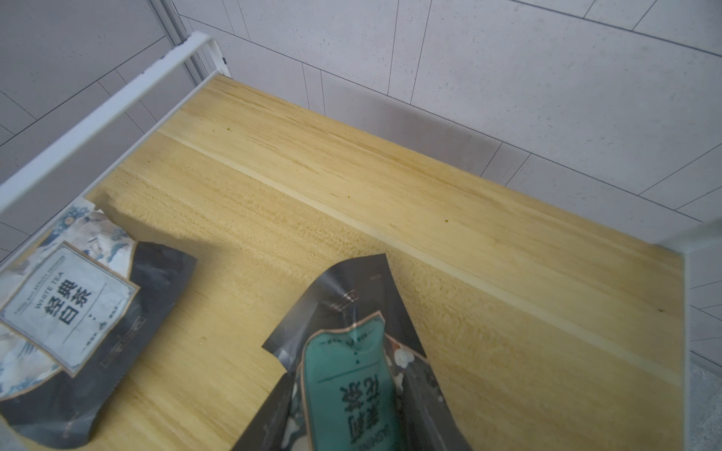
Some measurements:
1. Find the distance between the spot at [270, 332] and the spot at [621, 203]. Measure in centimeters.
42.4 centimeters.
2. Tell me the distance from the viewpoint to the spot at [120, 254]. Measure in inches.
4.5 inches.
